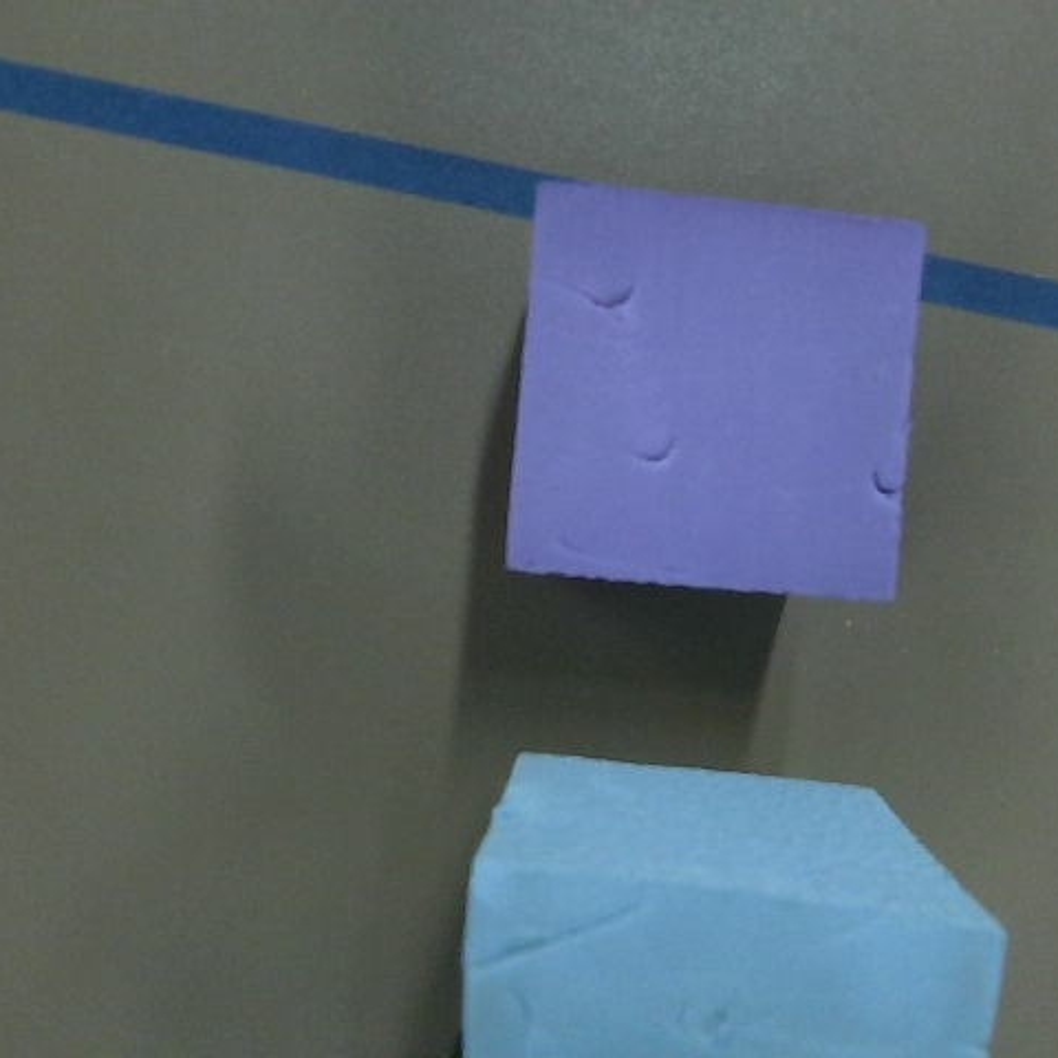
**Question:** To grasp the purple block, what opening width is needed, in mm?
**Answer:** 60

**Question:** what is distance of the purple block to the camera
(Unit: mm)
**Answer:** 156

